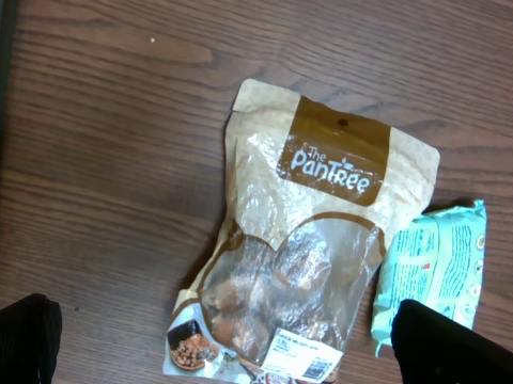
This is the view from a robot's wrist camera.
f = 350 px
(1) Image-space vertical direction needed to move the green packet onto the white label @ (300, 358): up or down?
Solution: down
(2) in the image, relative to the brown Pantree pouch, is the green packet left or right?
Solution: right
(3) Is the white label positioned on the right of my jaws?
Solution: yes
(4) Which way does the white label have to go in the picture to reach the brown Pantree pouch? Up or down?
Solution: up
